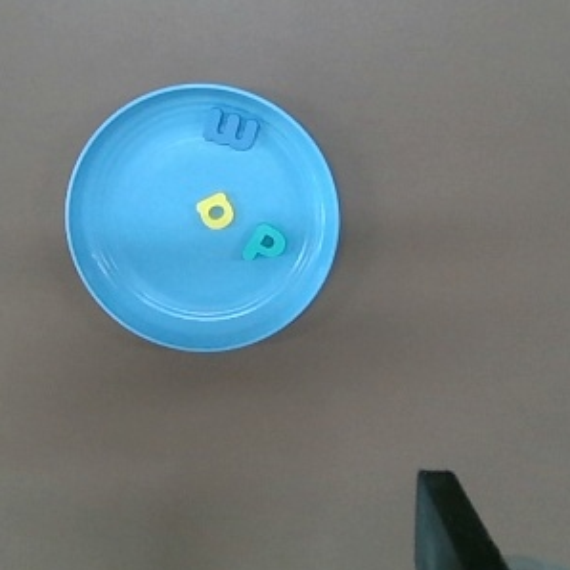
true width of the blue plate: 0.20 m
